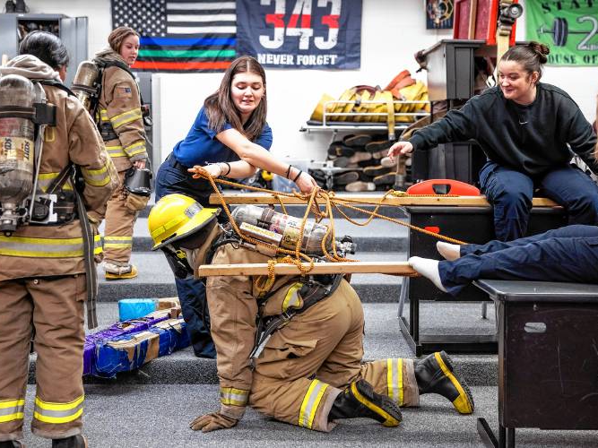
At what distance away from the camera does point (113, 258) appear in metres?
5.23

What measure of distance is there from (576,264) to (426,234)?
1.16 meters

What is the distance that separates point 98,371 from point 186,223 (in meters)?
1.01

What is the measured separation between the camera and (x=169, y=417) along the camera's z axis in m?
3.18

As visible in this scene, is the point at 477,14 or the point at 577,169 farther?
the point at 477,14

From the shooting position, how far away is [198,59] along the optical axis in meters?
9.74

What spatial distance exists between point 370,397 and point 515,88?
1839 mm

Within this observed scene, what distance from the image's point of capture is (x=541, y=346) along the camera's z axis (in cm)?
244

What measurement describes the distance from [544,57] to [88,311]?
103 inches

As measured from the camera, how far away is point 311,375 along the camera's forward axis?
2.99 m

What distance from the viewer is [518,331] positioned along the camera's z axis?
2438 millimetres

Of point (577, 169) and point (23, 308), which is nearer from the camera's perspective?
point (23, 308)

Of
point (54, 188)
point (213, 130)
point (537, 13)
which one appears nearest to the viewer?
point (54, 188)

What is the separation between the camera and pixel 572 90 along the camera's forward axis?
9936 millimetres

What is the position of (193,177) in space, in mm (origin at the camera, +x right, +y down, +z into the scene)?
(-475, -208, 3314)

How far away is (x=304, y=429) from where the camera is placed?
298 cm

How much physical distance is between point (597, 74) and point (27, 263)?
30.1 ft

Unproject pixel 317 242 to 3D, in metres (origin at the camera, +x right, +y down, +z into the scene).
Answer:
(0.08, 0.07, 2.94)

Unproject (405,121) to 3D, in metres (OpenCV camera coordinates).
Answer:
(1.27, -1.22, 8.68)

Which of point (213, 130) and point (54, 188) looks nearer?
point (54, 188)

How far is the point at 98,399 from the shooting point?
135 inches

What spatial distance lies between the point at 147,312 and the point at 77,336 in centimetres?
173

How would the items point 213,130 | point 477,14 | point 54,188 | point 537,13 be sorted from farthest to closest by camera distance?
point 537,13
point 477,14
point 213,130
point 54,188
